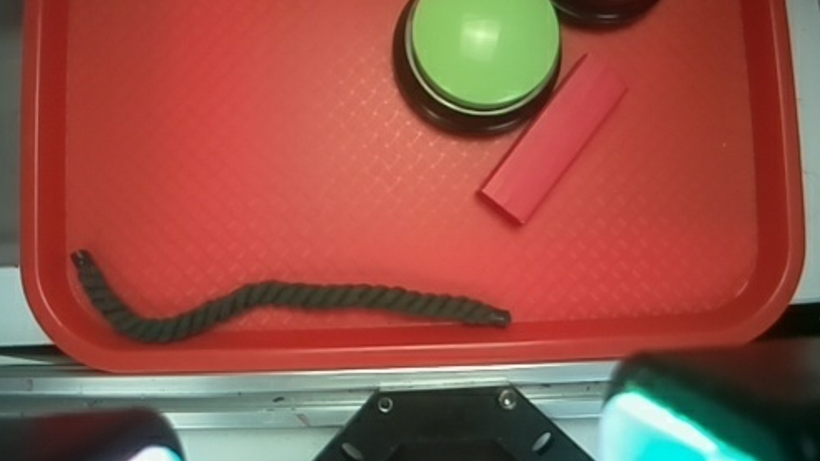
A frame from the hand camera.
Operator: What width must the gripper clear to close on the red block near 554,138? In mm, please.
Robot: Around 30 mm, I'd say.
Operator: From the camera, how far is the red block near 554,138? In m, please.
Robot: The red block near 554,138 sits about 0.292 m away.
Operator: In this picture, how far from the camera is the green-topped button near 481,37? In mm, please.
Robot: 272 mm or so.
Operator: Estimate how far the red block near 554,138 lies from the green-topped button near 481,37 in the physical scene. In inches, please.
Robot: ~2.6 in
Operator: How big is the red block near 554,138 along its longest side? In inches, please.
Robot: I'd say 3.8 in.
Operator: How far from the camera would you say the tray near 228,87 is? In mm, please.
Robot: About 306 mm.
